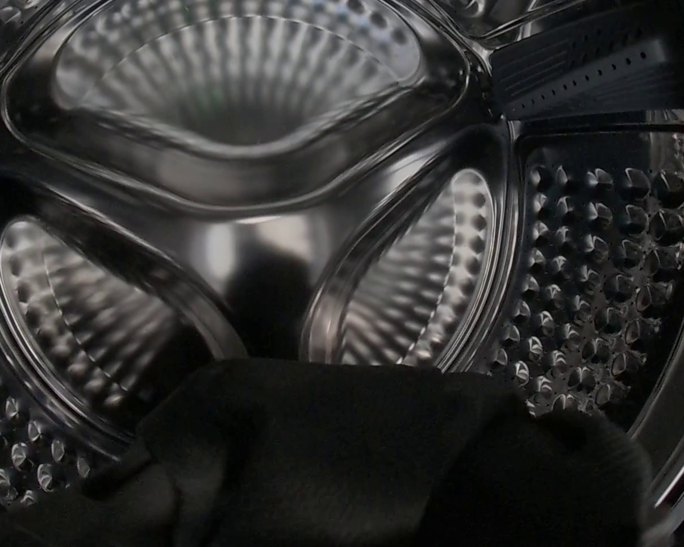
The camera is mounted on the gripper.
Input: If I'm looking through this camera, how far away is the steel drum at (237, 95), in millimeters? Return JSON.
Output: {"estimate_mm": 173}
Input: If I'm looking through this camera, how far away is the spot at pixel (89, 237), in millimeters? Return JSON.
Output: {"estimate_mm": 154}
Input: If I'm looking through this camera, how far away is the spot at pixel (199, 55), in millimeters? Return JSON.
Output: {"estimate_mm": 164}
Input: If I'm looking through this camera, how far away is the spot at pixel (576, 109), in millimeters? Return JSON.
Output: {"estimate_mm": 154}
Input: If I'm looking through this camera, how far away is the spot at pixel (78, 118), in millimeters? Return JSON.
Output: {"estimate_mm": 139}
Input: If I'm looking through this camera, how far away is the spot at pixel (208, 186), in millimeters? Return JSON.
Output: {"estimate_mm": 168}
